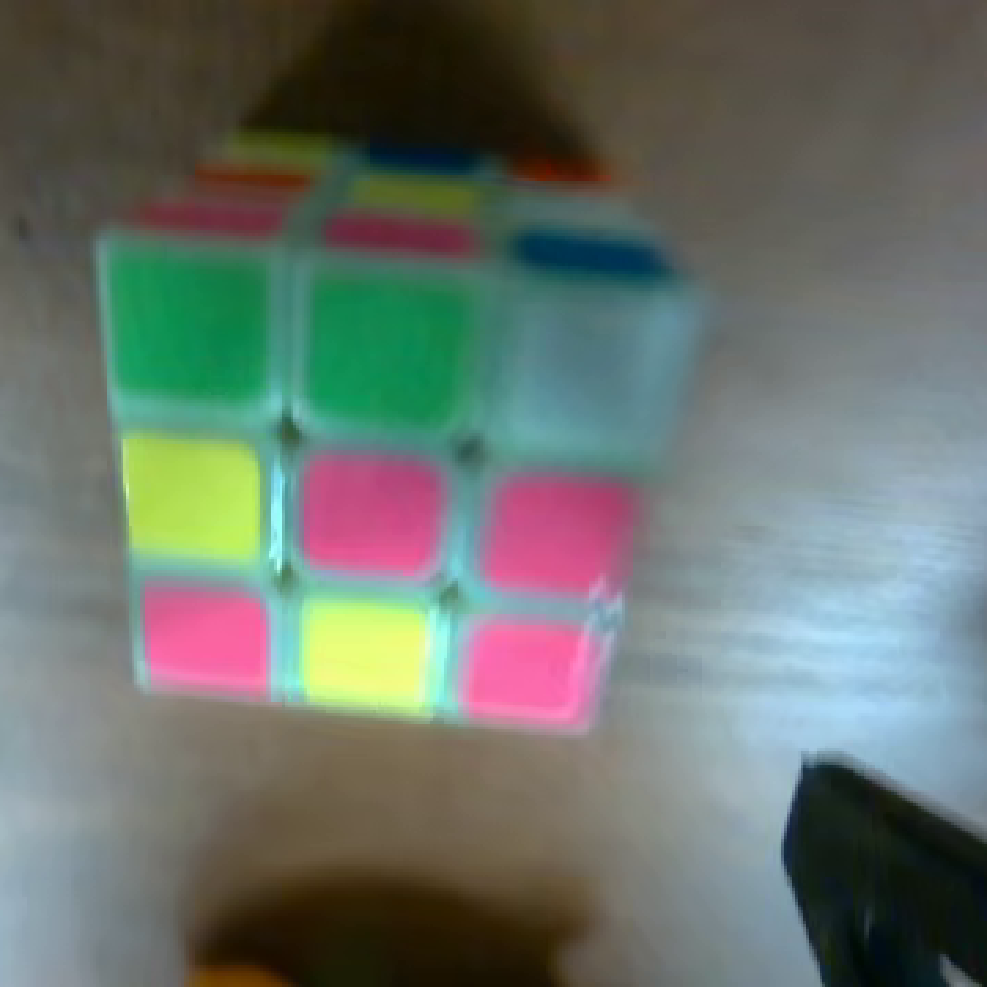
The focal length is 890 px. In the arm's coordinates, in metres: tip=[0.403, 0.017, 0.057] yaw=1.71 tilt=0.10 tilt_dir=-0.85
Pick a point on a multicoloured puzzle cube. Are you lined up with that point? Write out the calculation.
Multicoloured puzzle cube: at (404, 313)
Going straight down, the gripper lands at: (376, 732)
Offset right in the image ≈ 0.001 m
Offset up in the image ≈ 0.051 m
Image right, in the arm's axes = (cos(yaw), sin(yaw)) = (cos(1.71), sin(1.71)) = (-0.139, 0.990)
Image up, in the arm's axes = (-sin(yaw), cos(yaw)) = (-0.990, -0.139)
Move = offset right · image right + offset up · image up = 0.001 · (-0.139, 0.990) + 0.051 · (-0.990, -0.139) = (-0.051, -0.006) m
Goal = tip + move = (0.403, 0.017) + (-0.051, -0.006) = (0.352, 0.011) m
Length of the move = √((-0.051)² + (-0.006)²) = 0.051 m
Lined up (within 0.02 m)? 0.051 ≥ 0.02, so no
